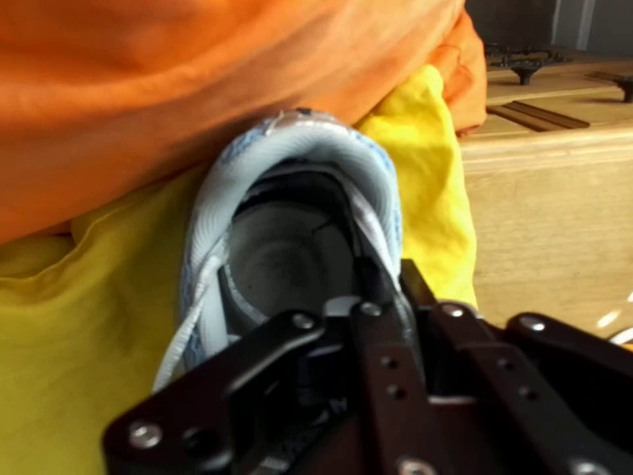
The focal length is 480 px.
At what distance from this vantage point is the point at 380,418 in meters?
0.080

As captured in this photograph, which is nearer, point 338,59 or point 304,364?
point 304,364

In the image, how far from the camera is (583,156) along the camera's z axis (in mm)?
295

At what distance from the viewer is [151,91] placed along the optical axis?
11.0 centimetres

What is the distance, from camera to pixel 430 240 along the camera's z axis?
0.802ft

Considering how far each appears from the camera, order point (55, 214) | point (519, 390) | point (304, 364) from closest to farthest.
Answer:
point (519, 390), point (304, 364), point (55, 214)

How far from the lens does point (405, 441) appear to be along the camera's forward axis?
0.074 m

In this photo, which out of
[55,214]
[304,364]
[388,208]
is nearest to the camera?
[304,364]

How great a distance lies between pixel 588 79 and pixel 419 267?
0.412m

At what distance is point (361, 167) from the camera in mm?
147

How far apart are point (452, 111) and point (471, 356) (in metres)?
0.223

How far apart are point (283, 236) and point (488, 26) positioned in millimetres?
990

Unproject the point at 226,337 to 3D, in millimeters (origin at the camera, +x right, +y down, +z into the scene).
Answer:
(-29, 32, 152)

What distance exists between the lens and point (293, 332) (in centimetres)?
11.5

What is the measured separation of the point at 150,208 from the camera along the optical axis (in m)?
0.202

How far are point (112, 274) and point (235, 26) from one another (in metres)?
0.136

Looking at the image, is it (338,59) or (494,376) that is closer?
(494,376)

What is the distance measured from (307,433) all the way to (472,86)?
0.250m

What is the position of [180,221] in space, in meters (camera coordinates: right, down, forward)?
(-0.058, -0.007, 0.204)

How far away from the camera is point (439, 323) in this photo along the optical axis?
0.123 meters

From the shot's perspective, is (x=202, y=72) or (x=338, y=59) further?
(x=338, y=59)

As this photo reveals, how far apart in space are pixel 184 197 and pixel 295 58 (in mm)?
87

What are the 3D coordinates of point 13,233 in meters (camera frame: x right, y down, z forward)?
(-0.117, -0.002, 0.181)
